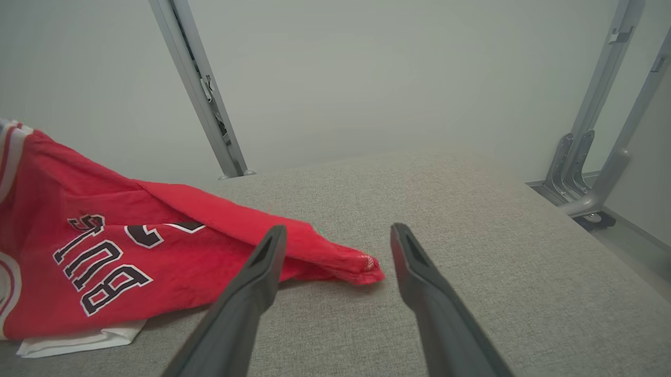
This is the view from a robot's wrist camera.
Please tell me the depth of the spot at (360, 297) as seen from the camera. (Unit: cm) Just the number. 22.9
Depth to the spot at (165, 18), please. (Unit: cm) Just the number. 53.5
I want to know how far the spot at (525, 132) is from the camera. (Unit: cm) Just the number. 73.3
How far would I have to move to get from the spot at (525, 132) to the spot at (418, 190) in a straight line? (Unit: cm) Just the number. 60.7
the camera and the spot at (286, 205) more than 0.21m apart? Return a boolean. true
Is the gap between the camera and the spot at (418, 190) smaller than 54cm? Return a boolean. true
